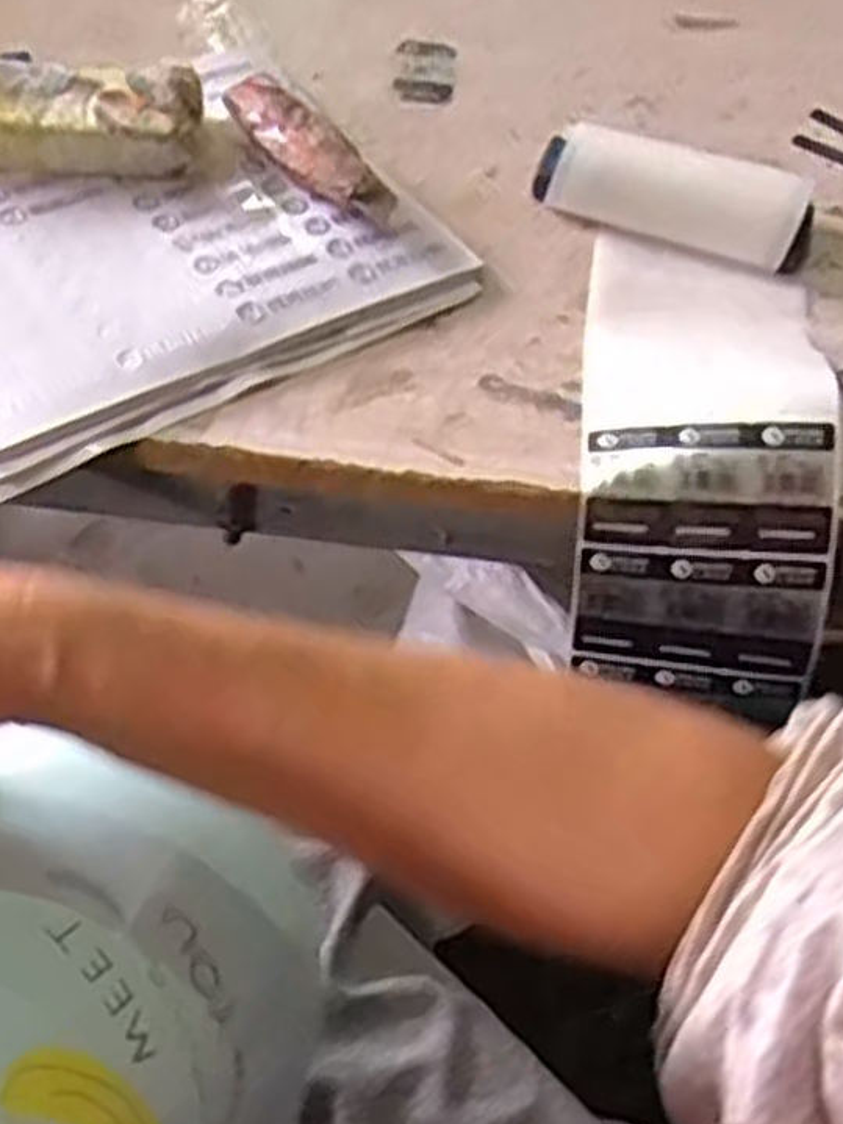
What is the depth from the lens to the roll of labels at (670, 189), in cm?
58.7
